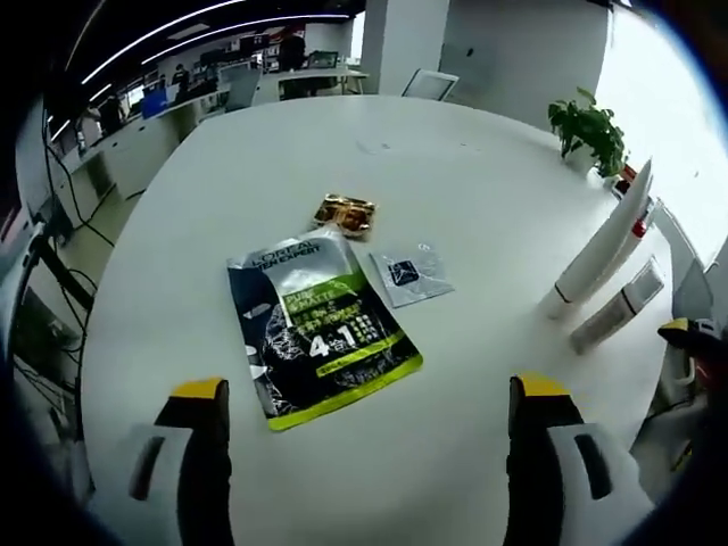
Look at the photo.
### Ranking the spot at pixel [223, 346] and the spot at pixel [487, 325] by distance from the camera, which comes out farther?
the spot at pixel [487, 325]

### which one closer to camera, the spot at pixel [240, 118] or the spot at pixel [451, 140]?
the spot at pixel [451, 140]

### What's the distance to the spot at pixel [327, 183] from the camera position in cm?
30.4 cm

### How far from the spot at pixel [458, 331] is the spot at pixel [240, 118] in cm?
78.9 cm

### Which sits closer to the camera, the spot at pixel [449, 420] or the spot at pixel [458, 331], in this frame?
the spot at pixel [449, 420]

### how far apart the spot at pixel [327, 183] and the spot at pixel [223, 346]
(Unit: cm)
23.6 cm

